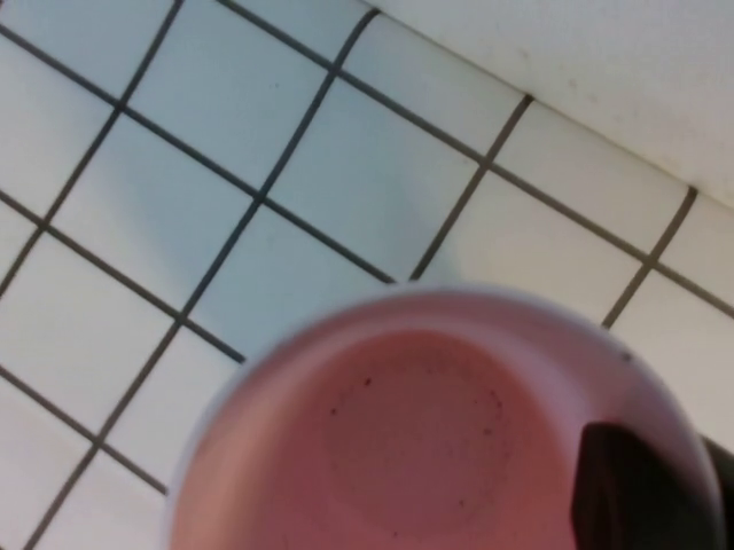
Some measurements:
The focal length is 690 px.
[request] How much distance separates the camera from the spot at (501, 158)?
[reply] about 0.233 m
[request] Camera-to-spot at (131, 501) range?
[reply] about 0.233 m
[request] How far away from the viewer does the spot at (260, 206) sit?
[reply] about 0.242 m
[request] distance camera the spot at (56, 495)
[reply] about 0.237 m
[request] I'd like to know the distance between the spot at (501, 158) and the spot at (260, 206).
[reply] about 0.084 m
